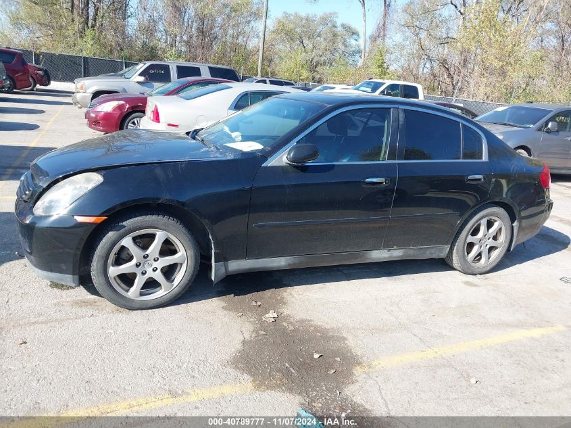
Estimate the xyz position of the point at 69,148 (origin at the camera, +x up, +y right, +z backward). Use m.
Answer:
(0.55, -1.82, -4.07)

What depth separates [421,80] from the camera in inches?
1242

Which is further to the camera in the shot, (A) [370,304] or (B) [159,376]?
(A) [370,304]

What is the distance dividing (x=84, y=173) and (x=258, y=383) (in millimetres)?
1917

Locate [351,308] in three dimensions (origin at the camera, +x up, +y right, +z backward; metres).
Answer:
(-0.80, 0.56, -4.12)

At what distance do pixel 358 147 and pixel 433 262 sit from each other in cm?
187

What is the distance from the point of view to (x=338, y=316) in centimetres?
396

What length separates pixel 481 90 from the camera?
24.8 meters

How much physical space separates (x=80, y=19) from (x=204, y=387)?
34998 mm

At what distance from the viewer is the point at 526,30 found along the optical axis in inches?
1115

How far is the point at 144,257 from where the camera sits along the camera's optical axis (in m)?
3.59

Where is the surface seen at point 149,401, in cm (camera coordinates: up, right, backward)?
(-107, -78, -277)

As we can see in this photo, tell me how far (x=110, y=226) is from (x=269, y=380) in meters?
1.56

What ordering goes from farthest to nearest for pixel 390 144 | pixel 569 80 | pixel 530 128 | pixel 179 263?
pixel 569 80 → pixel 530 128 → pixel 390 144 → pixel 179 263

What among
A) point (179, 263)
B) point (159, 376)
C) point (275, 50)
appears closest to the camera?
point (159, 376)

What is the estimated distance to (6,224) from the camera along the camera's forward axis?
508cm

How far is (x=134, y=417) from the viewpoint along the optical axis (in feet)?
8.65

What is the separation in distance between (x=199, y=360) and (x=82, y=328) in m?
0.89

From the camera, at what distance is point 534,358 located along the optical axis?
12.0 ft

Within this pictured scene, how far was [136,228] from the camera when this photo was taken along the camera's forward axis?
3.51m

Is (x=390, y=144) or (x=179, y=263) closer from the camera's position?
(x=179, y=263)

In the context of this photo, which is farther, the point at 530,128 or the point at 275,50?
the point at 275,50

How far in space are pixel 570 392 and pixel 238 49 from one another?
36.3 meters
